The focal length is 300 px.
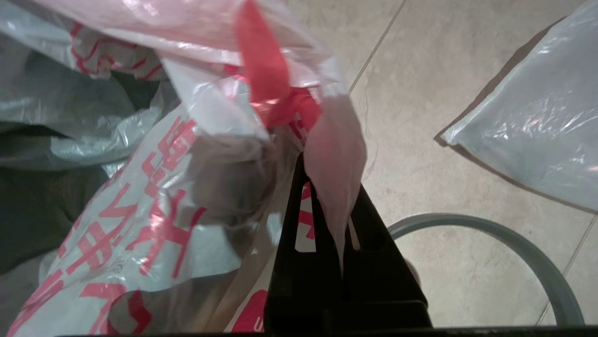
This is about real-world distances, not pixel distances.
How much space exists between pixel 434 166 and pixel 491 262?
0.121 m

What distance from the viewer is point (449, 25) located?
361mm

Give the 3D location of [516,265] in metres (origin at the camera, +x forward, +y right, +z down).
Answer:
(0.328, 0.236, 0.105)

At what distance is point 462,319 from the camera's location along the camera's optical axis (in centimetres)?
32.6

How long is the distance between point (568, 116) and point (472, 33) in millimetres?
146

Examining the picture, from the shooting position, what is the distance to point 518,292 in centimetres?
32.5

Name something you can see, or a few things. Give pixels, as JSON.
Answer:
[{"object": "grey ring", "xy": [523, 243]}]

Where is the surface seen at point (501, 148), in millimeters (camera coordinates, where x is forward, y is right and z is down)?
(303, 204, -21)

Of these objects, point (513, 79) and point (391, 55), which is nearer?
point (513, 79)

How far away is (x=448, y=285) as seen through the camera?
1.084 ft

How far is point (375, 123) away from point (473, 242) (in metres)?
0.171

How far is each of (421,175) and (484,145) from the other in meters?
0.070

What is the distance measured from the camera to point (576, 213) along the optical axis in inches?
12.97

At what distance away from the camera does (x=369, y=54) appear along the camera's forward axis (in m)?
0.363

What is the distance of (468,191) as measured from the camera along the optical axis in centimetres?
33.9

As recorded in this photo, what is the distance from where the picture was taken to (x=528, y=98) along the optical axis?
0.292 m
